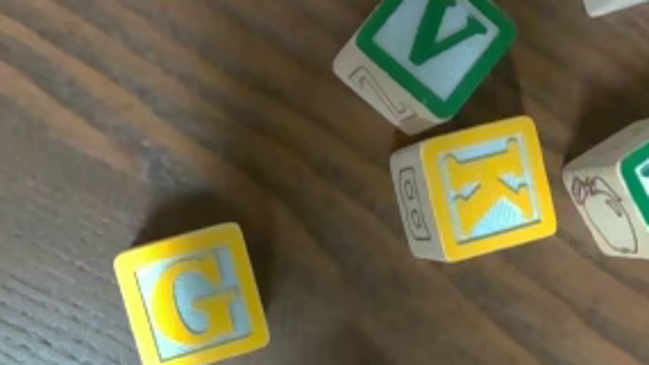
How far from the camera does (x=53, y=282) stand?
0.191m

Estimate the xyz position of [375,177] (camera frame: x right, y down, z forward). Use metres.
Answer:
(0.014, -0.001, 0.207)

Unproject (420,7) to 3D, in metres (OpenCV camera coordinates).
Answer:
(0.023, -0.041, 0.180)

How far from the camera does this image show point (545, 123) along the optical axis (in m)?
0.216

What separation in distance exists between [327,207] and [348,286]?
0.023 metres

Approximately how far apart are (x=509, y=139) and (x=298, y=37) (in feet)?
0.210

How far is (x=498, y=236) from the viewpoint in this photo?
18.1cm

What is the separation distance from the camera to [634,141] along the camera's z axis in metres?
0.196

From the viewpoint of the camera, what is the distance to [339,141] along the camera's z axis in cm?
20.6

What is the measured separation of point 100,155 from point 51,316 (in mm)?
45

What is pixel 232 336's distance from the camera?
0.168 meters

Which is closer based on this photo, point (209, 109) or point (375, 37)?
point (375, 37)

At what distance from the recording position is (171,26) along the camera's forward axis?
20.1cm

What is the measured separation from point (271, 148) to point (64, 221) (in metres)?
0.058

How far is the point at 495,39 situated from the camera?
183 millimetres

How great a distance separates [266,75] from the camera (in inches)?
8.03

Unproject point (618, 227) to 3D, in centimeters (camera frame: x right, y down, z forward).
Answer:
(7.9, 1.3, 20.0)

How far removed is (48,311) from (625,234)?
0.509 feet

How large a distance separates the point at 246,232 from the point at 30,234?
2.23 inches

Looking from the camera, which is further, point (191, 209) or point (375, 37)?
point (191, 209)

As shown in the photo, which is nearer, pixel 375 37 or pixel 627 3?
pixel 375 37
